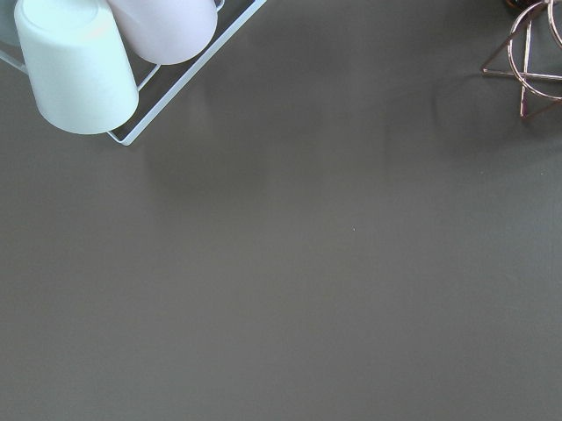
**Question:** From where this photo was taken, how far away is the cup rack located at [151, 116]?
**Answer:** approximately 402 millimetres

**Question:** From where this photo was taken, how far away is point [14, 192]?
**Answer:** approximately 406 millimetres

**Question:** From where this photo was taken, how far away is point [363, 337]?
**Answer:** approximately 381 millimetres

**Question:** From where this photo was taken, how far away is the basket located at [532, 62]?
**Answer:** approximately 384 millimetres

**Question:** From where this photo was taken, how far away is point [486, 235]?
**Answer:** approximately 379 millimetres

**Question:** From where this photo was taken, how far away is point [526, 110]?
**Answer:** approximately 383 millimetres

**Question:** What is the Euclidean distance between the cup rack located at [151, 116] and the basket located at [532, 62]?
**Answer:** approximately 368 millimetres

